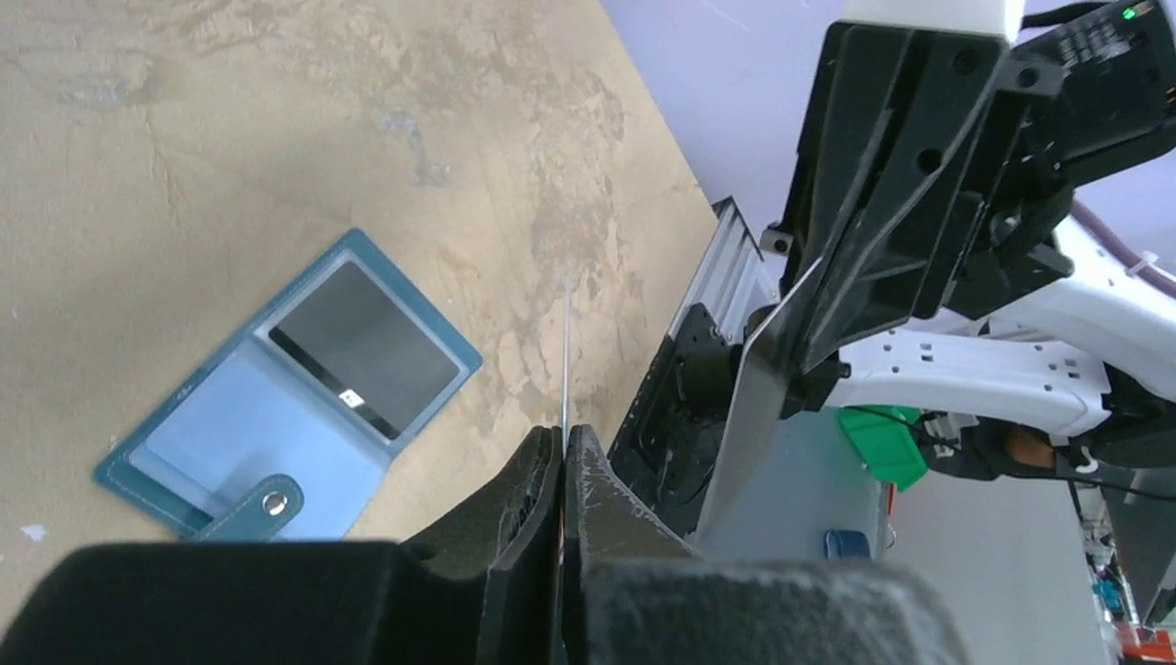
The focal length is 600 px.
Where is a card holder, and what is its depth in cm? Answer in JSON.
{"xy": [300, 409], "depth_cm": 28.7}
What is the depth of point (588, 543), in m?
0.076
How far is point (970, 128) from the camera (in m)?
0.203
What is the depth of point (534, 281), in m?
0.452
